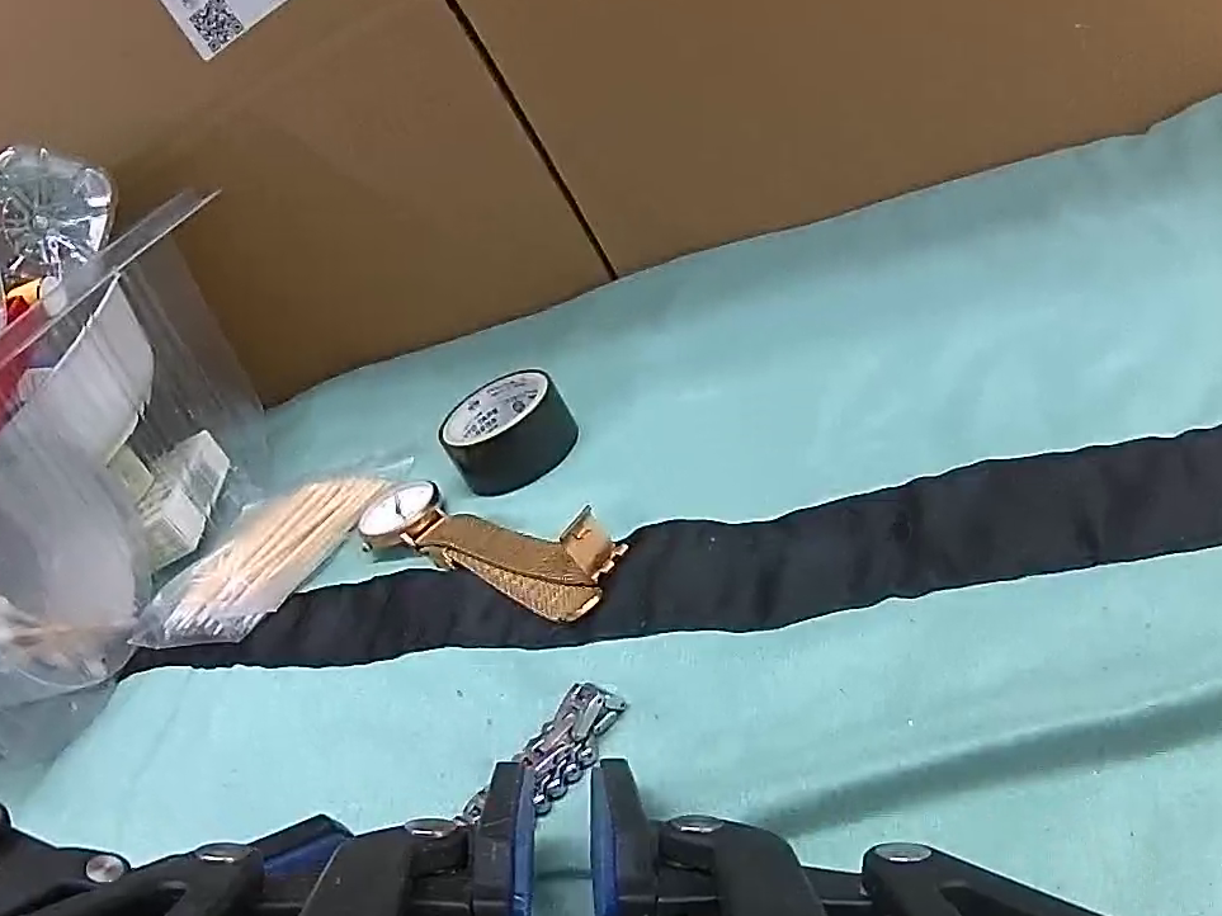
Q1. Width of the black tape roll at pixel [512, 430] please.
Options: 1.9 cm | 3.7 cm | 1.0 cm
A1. 3.7 cm

